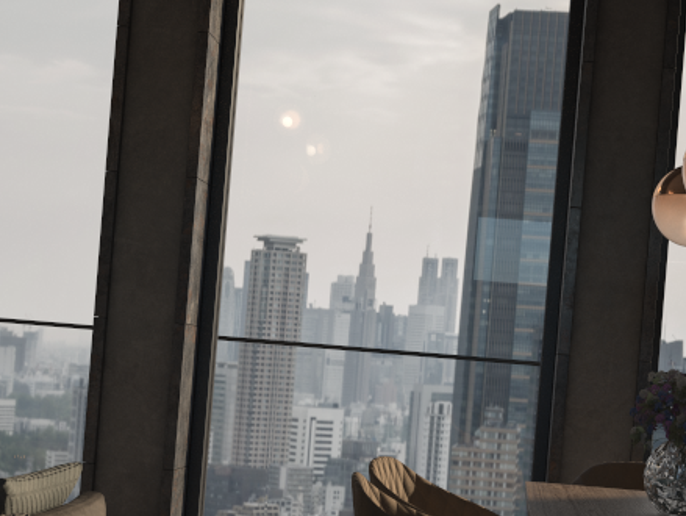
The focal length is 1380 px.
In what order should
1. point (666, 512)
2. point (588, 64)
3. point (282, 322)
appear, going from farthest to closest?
point (282, 322), point (588, 64), point (666, 512)

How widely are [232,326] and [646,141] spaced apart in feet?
6.31

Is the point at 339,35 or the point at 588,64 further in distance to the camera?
the point at 339,35

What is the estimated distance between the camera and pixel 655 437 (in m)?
5.77

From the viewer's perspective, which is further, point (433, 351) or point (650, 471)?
point (433, 351)

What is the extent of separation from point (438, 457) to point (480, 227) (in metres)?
1.00

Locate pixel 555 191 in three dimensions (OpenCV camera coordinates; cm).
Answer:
(91, -28, 587)

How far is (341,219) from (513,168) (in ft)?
2.53

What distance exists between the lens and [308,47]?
20.0 feet

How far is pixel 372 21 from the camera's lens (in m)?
6.06

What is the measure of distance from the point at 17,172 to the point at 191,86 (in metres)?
0.92

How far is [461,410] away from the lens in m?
5.88

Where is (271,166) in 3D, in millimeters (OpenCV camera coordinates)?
(-304, -388, 6066)

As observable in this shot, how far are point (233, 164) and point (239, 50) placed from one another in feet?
1.62

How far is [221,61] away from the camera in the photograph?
609cm

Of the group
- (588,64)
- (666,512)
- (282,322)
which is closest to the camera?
(666,512)

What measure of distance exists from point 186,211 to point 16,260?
2.89ft

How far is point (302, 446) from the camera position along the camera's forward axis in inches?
234

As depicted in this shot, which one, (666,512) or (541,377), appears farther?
(541,377)

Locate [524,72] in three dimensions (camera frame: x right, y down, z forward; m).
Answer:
(0.78, -0.79, 5.97)

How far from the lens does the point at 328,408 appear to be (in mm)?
5944

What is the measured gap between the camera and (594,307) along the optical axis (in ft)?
18.3

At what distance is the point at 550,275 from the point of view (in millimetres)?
5839
